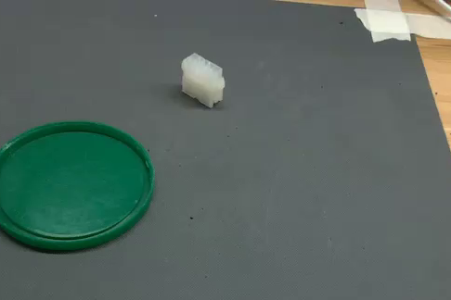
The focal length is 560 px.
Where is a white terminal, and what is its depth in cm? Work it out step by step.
Location: (202, 80)
Endpoints: (181, 68), (223, 92)
Span in the image = sqrt((223 - 181)**2 + (92 - 68)**2) = 48 px
Actual span ~ 3.0 cm
Distance from the camera = focal length * actual span / span in the image = 560 * 3.0 / 48 = 35.0 cm
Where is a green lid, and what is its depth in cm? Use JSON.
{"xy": [70, 186], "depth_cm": 30.1}
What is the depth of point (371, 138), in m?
0.352
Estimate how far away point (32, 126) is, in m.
0.332
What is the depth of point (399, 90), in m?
0.385
